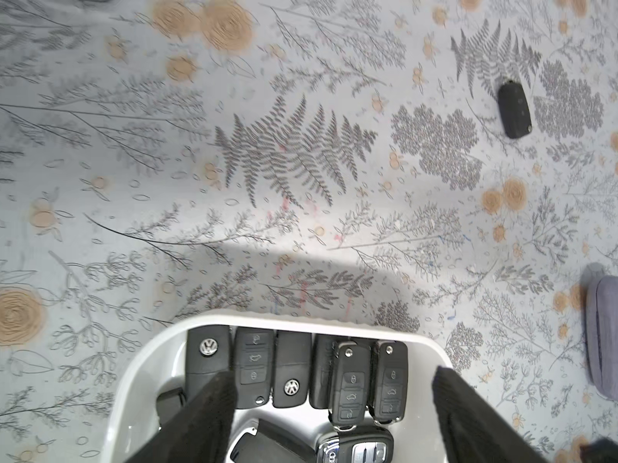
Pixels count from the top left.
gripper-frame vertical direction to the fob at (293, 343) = down
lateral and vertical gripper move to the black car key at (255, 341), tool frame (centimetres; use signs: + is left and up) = [6, -8]
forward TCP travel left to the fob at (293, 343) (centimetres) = 10
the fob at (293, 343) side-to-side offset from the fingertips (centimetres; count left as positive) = 3
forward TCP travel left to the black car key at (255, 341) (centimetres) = 9
